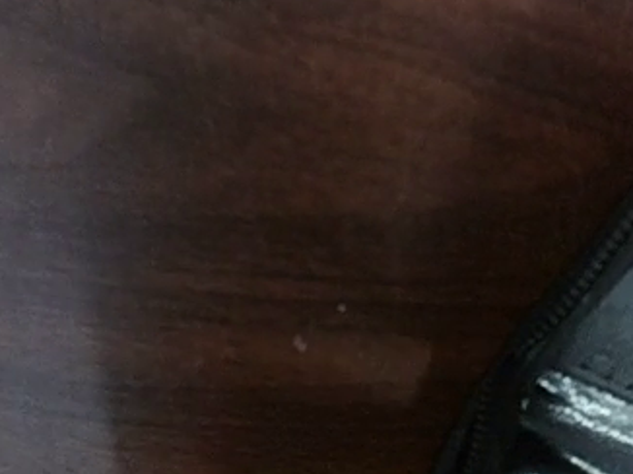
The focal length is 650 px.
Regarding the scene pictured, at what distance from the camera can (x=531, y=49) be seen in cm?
9.5

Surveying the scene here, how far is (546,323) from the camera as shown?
0.310 ft

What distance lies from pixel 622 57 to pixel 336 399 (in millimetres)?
74

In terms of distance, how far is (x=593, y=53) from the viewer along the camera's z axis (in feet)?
0.314

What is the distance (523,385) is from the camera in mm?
98

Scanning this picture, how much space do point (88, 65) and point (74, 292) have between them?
3.5cm

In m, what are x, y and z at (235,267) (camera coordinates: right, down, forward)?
(-0.012, 0.005, 0.100)

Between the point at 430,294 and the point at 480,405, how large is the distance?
0.020 metres

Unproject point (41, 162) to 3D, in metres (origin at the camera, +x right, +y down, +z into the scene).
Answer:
(-0.043, -0.011, 0.095)

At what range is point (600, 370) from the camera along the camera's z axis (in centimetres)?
9.5

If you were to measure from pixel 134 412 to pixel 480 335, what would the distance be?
59mm

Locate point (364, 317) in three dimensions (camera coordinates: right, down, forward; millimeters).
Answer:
(7, 13, 103)

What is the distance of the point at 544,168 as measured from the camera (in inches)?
3.91

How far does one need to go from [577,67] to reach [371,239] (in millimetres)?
43

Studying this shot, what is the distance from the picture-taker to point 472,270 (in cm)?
10.2

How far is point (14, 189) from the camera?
3.77 inches

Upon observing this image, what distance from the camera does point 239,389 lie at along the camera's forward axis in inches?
4.10
